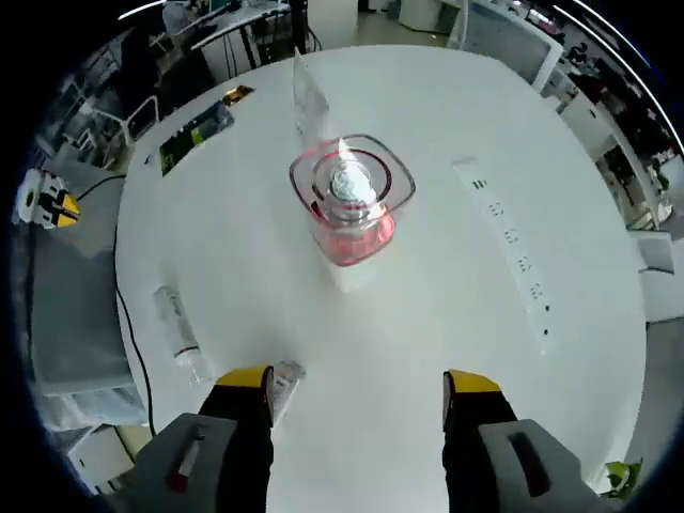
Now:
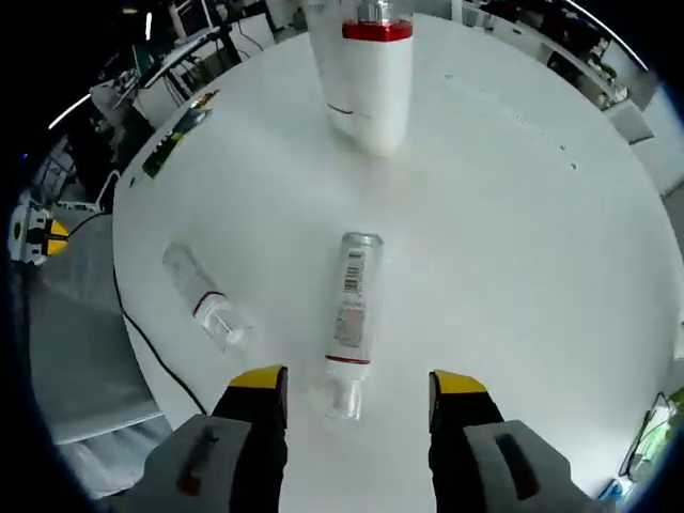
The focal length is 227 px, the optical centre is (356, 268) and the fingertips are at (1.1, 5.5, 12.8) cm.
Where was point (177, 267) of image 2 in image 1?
[164, 314]
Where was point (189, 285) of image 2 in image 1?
[172, 334]
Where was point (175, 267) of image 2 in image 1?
[162, 313]
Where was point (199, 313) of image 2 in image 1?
[178, 357]
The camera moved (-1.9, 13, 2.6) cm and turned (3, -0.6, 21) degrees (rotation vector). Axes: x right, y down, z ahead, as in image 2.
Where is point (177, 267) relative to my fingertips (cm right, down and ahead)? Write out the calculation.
Match in image 1: (164, 314)
Lens distortion: too large to triangulate
Estimated depth ≈ 15.1 cm
Right of the camera ≈ -15.4 cm
Down from the camera ≈ -0.1 cm
Offset = (right, down, depth) - fingertips = (-15.4, -0.1, 15.1) - (1.1, 5.5, 12.8) = (-16.5, -5.6, 2.3) cm
Between the fingers? no
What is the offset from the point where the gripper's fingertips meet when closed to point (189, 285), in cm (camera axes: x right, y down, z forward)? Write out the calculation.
Match in image 1: (172, 334)
Lens distortion: too large to triangulate
Estimated depth ≈ 14.6 cm
Right of the camera ≈ -13.4 cm
Down from the camera ≈ 1.4 cm
Offset = (right, down, depth) - fingertips = (-13.4, 1.4, 14.6) - (1.1, 5.5, 12.8) = (-14.5, -4.1, 1.8) cm
Between the fingers? no
